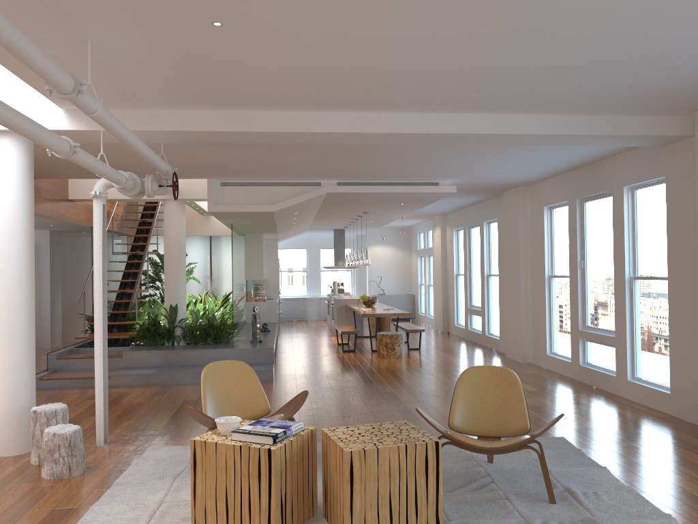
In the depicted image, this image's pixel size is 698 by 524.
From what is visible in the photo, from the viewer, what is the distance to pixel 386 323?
13.2 meters

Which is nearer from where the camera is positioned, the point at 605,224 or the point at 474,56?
the point at 474,56

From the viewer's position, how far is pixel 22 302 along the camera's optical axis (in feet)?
16.2

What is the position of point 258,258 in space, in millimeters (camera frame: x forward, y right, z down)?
(12932, -1947, -80)

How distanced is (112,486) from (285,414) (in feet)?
4.15

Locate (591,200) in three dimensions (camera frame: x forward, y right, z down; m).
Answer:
(7.51, 3.01, -0.76)

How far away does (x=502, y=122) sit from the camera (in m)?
5.27

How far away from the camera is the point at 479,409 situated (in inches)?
169

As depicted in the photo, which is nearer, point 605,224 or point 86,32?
point 86,32

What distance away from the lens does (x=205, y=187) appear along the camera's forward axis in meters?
9.19

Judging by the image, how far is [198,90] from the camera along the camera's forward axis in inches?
175

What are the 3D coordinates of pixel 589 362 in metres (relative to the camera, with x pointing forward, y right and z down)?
(7.62, 3.04, 1.27)

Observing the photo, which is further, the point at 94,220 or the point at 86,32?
the point at 94,220

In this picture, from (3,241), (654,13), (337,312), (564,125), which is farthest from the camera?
(337,312)

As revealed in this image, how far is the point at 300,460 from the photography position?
344cm

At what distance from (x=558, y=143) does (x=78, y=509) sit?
4930 millimetres

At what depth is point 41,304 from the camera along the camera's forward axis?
1200cm

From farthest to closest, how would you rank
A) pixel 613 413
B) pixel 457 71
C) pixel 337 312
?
pixel 337 312
pixel 613 413
pixel 457 71

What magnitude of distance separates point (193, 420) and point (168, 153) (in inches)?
108

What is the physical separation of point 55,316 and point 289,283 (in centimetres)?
722

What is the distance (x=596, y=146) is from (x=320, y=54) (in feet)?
12.3

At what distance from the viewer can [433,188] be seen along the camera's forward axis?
8.41 metres

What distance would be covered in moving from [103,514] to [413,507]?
6.21 feet
